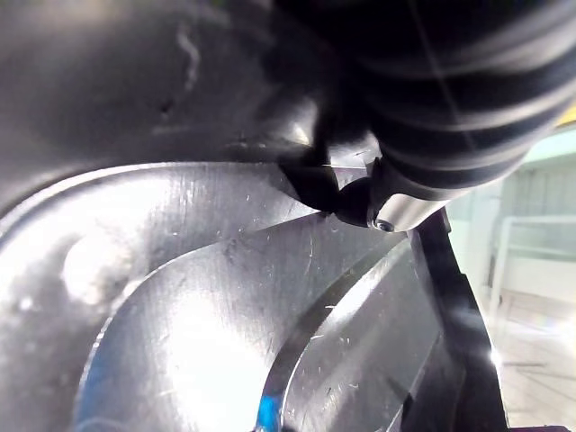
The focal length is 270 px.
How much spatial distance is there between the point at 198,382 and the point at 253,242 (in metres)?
0.04

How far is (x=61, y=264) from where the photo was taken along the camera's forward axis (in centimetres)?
5.8

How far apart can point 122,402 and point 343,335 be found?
89mm

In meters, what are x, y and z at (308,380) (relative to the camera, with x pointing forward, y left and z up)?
(0.102, -0.005, -0.058)

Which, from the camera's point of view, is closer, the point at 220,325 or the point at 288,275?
the point at 220,325

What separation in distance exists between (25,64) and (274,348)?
0.09 m

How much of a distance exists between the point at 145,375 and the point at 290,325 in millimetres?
52

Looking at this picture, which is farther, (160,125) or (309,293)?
(309,293)

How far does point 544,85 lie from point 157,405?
0.10m

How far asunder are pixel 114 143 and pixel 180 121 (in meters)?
0.01

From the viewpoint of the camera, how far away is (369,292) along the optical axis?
15.2 cm

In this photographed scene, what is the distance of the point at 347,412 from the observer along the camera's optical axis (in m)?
0.12

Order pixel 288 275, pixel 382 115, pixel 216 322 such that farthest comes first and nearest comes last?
pixel 288 275, pixel 216 322, pixel 382 115

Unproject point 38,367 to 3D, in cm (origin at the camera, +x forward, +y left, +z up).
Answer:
(5.1, 4.9, -2.7)

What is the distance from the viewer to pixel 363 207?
0.11 m

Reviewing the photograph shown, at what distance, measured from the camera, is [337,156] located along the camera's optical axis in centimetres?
10.2

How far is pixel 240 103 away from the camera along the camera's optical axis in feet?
0.22

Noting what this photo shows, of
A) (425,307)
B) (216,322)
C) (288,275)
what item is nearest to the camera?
(216,322)

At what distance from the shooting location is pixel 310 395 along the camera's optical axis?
0.329 feet

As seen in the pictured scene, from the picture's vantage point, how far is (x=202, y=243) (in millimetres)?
75

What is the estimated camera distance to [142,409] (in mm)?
67

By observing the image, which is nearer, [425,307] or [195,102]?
[195,102]

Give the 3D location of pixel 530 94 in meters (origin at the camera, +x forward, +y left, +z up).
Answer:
(0.042, -0.037, 0.021)
